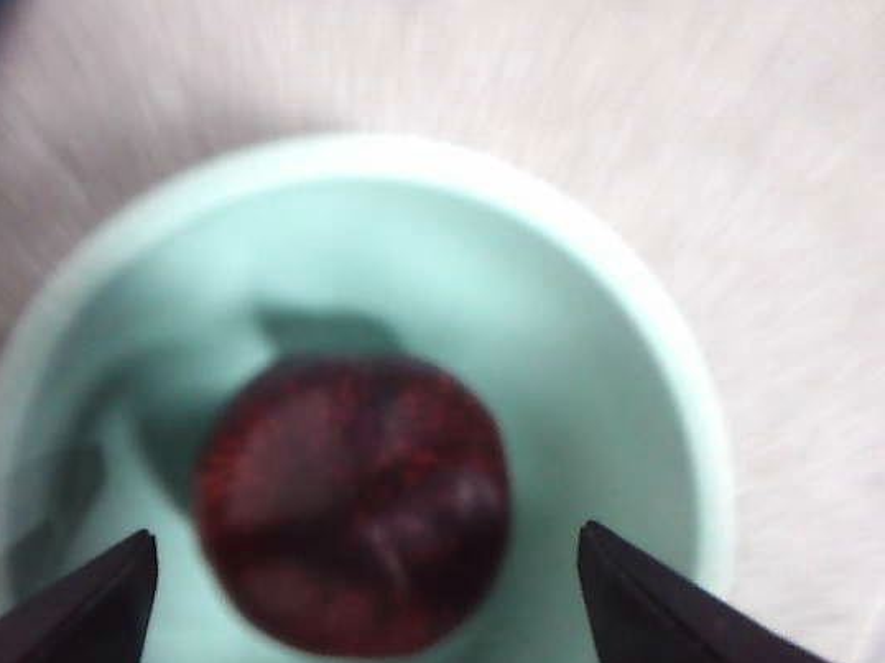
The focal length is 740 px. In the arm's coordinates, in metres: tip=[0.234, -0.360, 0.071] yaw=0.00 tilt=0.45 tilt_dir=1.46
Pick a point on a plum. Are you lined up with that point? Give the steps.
Plum: pixel (352, 507)
Spot straight below the gripper: (376, 547)
Error right in the picture ≈ -0.004 m
Error up in the picture ≈ 0.007 m
Picture right, in the arm's axes = (cos(yaw), sin(yaw)) = (cos(0.00), sin(0.00)) = (1.000, 0.000)
Picture up, in the arm's axes = (-sin(yaw), cos(yaw)) = (0.000, 1.000)
Move = error right * picture right + error up * picture up = -0.004 * (1.000, 0.000) + 0.007 * (0.000, 1.000) = (-0.004, 0.007) m
Goal = tip + move = (0.234, -0.360) + (-0.004, 0.007) = (0.230, -0.353) m
Distance to move = sqrt((-0.004)^2 + 0.007^2) = 0.008 m
Lined up (within 0.02 m)? 0.008 < 0.02, so yes
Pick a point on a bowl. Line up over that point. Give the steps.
Bowl: pixel (657, 384)
Spot straight below the gripper: (376, 547)
Error right in the picture ≈ 0.050 m
Error up in the picture ≈ 0.027 m
Picture right, in the arm's axes = (cos(yaw), sin(yaw)) = (cos(0.00), sin(0.00)) = (1.000, 0.000)
Picture up, in the arm's axes = (-sin(yaw), cos(yaw)) = (0.000, 1.000)
Move = error right * picture right + error up * picture up = 0.050 * (1.000, 0.000) + 0.027 * (0.000, 1.000) = (0.050, 0.027) m
Goal = tip + move = (0.234, -0.360) + (0.050, 0.027) = (0.284, -0.333) m
Distance to move = sqrt(0.050^2 + 0.027^2) = 0.057 m
Lined up to begin with (within 0.02 m)? 0.057 >= 0.02, so no
